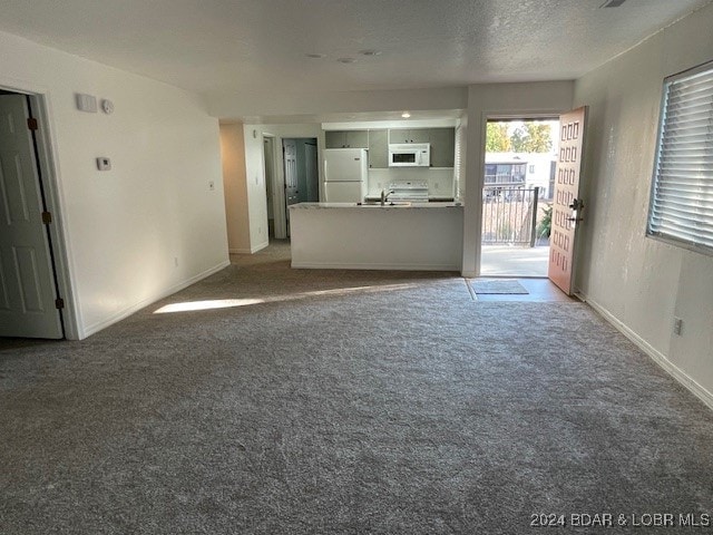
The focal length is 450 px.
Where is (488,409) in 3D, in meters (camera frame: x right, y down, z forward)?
(0.77, 0.83, 2.63)

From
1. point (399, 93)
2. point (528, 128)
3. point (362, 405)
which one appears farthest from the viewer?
point (528, 128)

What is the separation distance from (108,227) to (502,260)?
5291mm

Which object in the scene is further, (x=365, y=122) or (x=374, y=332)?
(x=365, y=122)

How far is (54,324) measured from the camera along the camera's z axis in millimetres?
3855

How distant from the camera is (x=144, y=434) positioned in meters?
2.44

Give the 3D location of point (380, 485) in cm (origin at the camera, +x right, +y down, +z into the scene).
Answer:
(11, 97, 201)

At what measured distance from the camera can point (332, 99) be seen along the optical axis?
576cm

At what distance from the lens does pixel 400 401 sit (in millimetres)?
2727

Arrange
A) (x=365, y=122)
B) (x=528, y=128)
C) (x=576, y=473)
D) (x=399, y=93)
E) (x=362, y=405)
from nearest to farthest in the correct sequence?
(x=576, y=473)
(x=362, y=405)
(x=399, y=93)
(x=365, y=122)
(x=528, y=128)

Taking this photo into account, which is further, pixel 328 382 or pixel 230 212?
pixel 230 212

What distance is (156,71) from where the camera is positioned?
4.46 meters

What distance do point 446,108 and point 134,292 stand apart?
13.6 ft

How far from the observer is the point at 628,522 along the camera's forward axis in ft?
5.86

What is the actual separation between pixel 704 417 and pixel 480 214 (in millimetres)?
3533

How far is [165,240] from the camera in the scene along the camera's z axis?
17.1 feet

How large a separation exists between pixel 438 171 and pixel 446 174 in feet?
0.55

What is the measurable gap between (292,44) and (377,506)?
3240mm

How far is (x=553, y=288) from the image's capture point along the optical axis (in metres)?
5.32

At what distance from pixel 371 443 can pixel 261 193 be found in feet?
21.4

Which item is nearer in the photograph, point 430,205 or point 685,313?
point 685,313

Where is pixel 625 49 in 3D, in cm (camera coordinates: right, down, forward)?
(227, -184, 381)

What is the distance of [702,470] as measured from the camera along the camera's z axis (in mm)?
2061
